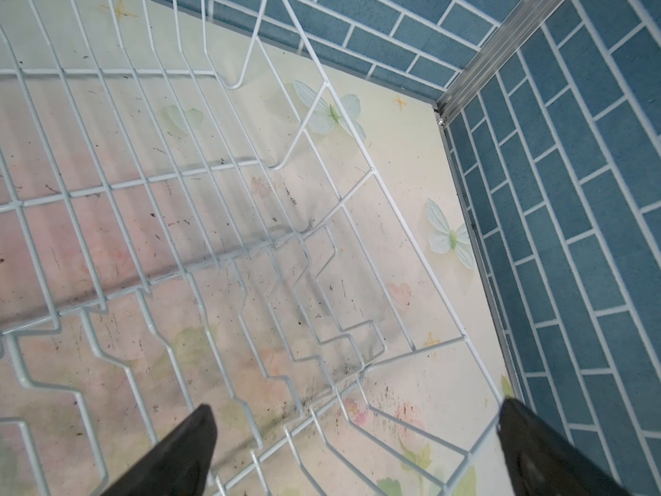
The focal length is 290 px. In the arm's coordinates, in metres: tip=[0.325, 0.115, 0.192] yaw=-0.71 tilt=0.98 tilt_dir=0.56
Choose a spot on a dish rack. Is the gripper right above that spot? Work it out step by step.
Dish rack: at (158, 242)
Spot straight below the gripper: (262, 406)
Error right in the picture: about -0.105 m
Error up in the picture: about 0.121 m
Picture right, in the arm's axes = (cos(yaw), sin(yaw)) = (cos(-0.71), sin(-0.71)) = (0.758, -0.652)
Picture up, in the arm's axes = (-sin(yaw), cos(yaw)) = (0.652, 0.758)
Move = error right * picture right + error up * picture up = -0.105 * (0.758, -0.652) + 0.121 * (0.652, 0.758) = (-0.001, 0.160) m
Target = tip + move = (0.325, 0.115) + (-0.001, 0.160) = (0.324, 0.275) m
Length of the move = sqrt((-0.001)^2 + 0.160^2) = 0.160 m
Lined up (within 0.02 m)? 0.160 >= 0.02, so no
